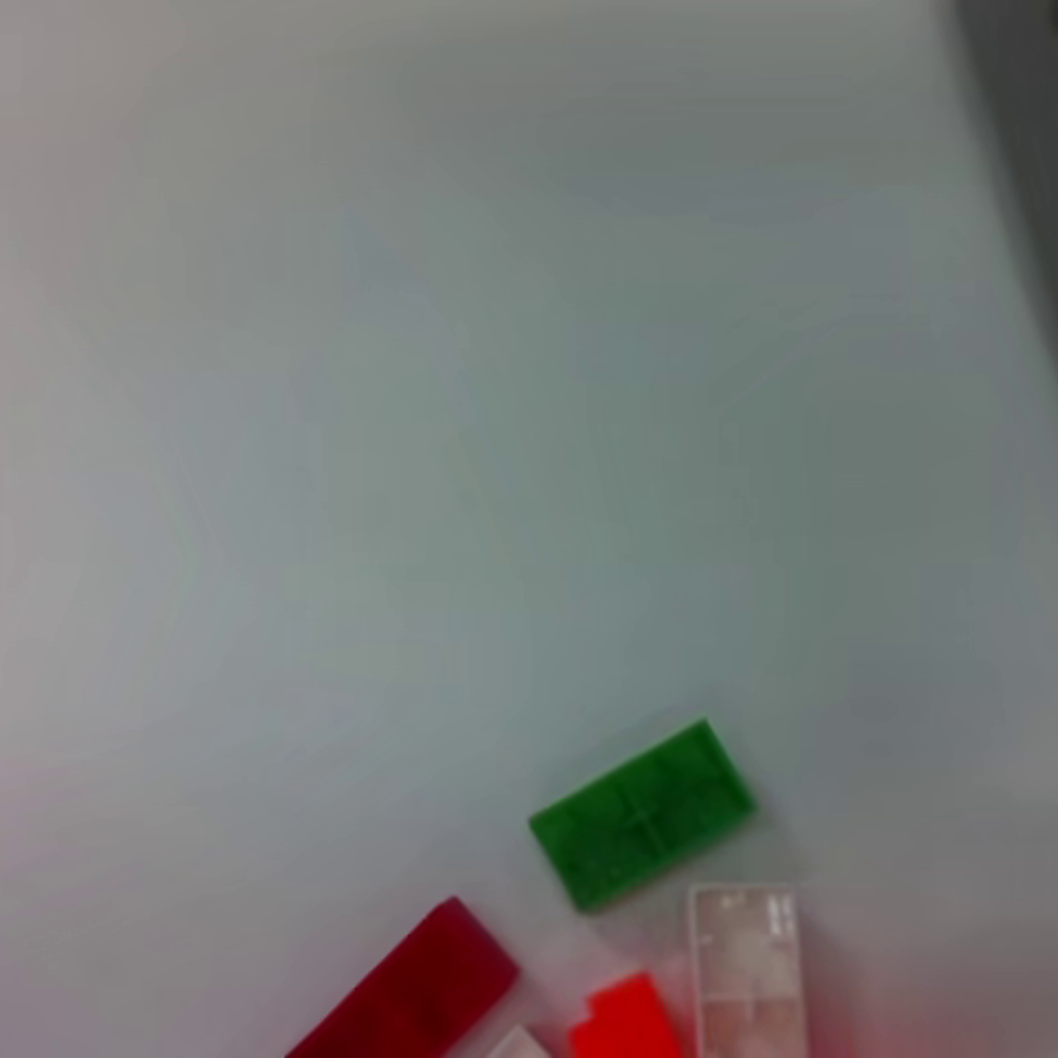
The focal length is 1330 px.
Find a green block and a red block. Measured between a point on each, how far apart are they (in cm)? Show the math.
Green block: pixel (671, 799), depth ~ 20.8 cm
Red block: pixel (446, 975), depth ~ 19.7 cm
Offset in the image plane ~ 4.1 cm
Depth offset = 20.8 - 19.7 = 1.1 cm
Distance = sqrt(offset in the image plane**2 + depth offset**2) = sqrt(4.1**2 + 1.1**2) = 4.2 cm
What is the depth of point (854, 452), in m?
0.233
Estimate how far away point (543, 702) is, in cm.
21.6
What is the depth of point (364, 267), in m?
0.239
